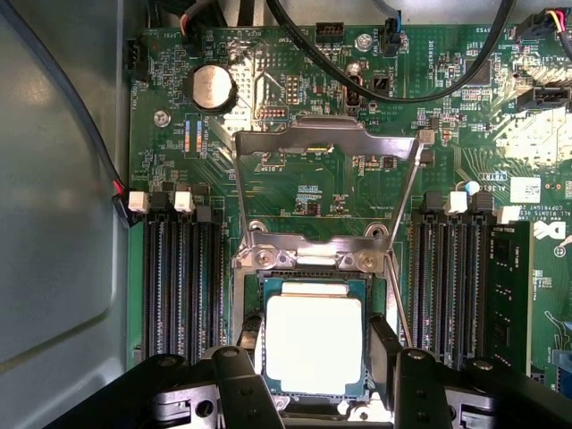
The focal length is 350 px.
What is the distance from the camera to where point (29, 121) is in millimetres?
111

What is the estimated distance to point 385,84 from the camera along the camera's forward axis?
15.3 cm

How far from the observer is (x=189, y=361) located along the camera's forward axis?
0.545ft

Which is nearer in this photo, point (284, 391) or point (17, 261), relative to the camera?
point (17, 261)

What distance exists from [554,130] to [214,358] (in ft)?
0.56

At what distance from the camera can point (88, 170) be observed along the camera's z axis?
0.14m

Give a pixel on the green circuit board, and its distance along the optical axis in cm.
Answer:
(304,192), 16.4 cm

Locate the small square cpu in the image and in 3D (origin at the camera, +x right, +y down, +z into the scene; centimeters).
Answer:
(315, 339), at (1.3, 5.4, 15.6)

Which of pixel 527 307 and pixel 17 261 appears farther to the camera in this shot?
pixel 527 307

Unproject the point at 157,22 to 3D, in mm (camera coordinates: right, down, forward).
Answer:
(-64, -98, 175)

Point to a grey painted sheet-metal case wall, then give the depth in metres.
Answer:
[63, 223], 0.127 metres

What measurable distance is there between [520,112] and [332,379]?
14.7 centimetres

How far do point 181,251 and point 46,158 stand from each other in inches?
2.63

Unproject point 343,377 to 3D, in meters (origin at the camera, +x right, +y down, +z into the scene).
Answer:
(0.026, 0.071, 0.156)

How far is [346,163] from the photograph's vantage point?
163 mm

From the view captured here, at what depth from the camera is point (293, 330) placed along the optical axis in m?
0.16

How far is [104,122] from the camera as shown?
151 millimetres

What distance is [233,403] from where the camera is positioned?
0.252ft

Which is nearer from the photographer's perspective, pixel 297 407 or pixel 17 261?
pixel 17 261

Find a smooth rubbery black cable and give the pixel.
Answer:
[411,99]
